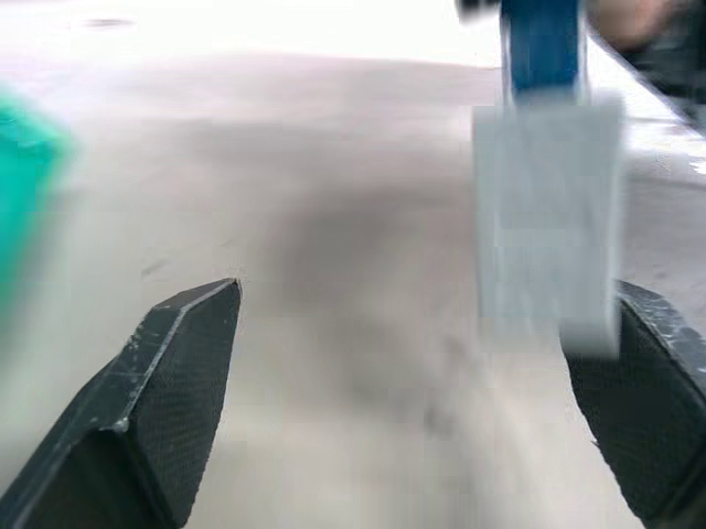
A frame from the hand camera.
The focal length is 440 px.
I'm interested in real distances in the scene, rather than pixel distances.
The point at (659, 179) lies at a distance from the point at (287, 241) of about 18 cm.
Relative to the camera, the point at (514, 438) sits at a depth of 11 cm.
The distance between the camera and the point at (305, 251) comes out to 15 cm.
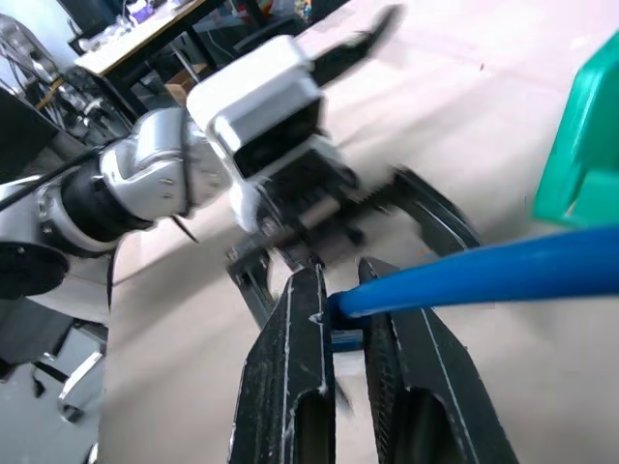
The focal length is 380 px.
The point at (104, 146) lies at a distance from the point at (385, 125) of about 22 cm.
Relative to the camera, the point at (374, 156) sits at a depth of 30 cm.
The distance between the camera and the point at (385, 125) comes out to 32 cm.
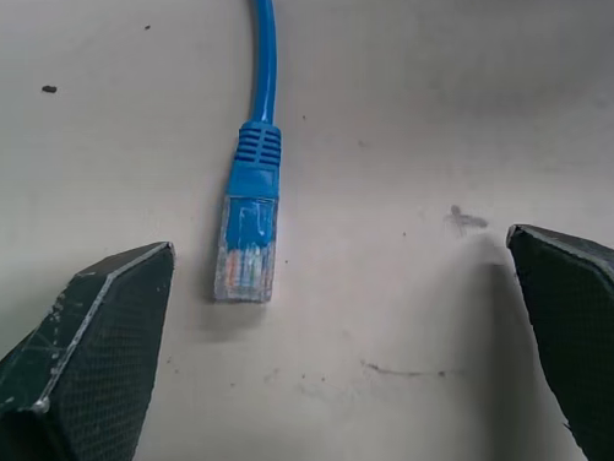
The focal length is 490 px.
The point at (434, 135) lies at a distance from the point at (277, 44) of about 5 cm.
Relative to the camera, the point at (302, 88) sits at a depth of 12 cm.
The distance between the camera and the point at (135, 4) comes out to 13 cm.
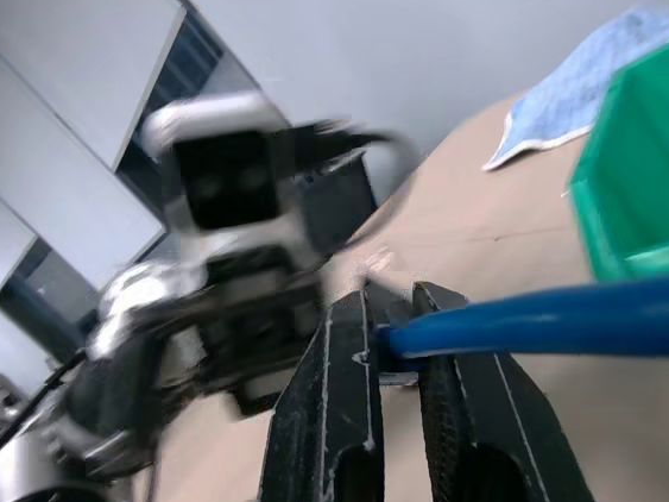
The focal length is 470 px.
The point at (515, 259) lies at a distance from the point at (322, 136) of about 22 cm.
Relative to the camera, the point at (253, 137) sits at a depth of 17 cm.
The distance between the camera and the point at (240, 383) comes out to 17 cm.
